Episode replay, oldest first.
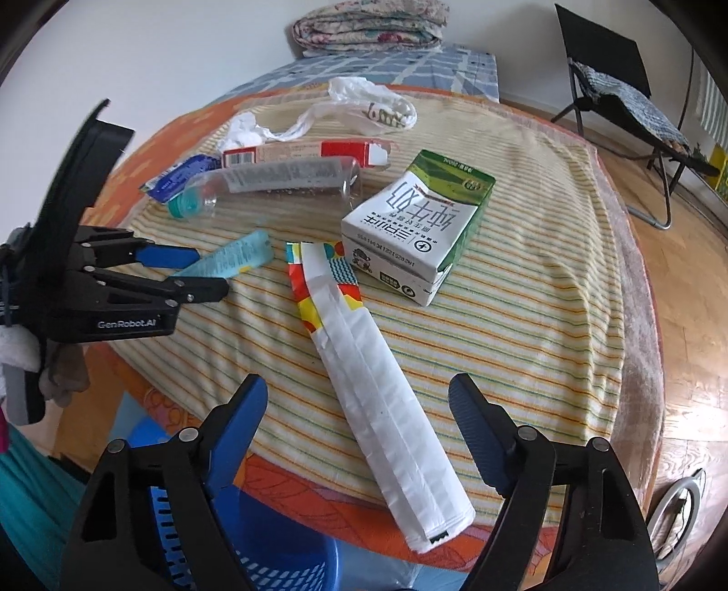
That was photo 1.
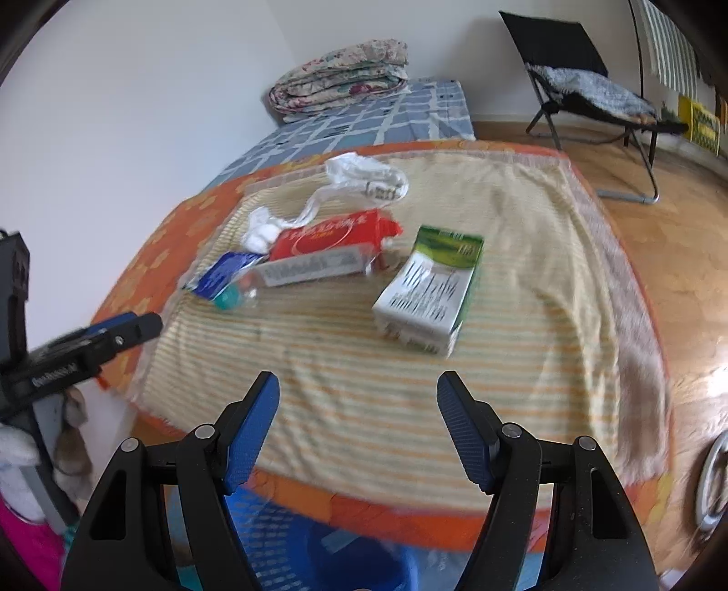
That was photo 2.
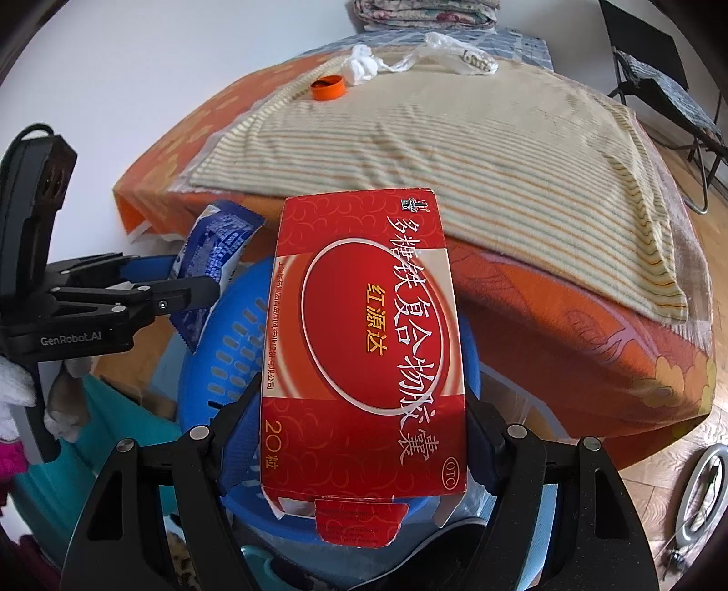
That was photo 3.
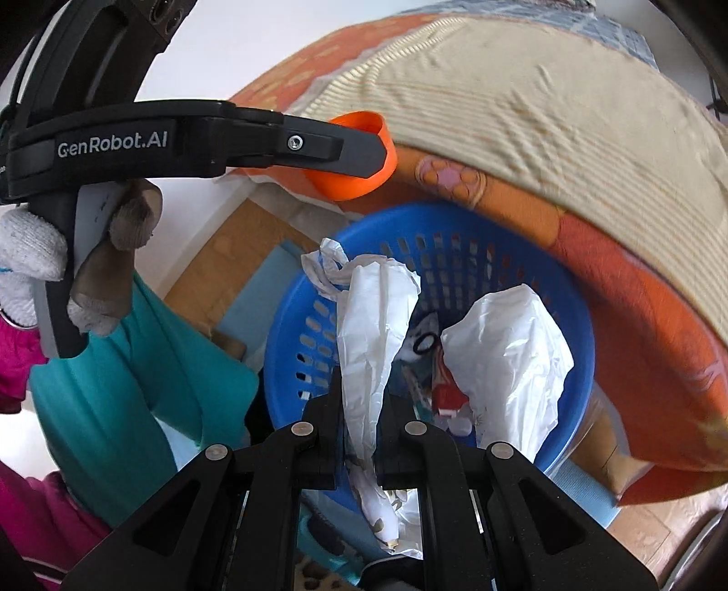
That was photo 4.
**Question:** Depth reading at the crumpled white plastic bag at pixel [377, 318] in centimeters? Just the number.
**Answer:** 9.7

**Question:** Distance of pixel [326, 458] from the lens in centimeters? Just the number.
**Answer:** 7.0

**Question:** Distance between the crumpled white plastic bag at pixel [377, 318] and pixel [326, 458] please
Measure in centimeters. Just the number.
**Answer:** 4.9

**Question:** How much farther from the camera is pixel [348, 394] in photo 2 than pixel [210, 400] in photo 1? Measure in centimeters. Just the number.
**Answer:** 6.2

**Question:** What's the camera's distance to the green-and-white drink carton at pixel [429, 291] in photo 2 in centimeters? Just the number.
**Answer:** 21.2

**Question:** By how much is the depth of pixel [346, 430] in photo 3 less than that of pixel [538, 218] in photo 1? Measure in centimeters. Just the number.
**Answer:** 11.6

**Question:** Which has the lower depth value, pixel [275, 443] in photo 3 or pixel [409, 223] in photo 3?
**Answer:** pixel [275, 443] in photo 3

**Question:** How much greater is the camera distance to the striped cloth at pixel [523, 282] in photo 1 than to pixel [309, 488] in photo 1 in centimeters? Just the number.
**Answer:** 4.3

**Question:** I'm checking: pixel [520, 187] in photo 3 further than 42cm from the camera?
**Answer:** no

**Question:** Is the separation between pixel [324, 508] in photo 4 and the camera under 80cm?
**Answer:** yes

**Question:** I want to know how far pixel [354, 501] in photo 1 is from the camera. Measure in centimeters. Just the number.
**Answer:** 12.4

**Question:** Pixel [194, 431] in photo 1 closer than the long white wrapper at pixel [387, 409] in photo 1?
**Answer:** yes

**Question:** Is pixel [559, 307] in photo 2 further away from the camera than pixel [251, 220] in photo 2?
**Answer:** no

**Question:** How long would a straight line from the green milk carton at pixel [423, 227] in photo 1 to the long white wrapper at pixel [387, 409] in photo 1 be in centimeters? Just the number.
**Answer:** 10.1

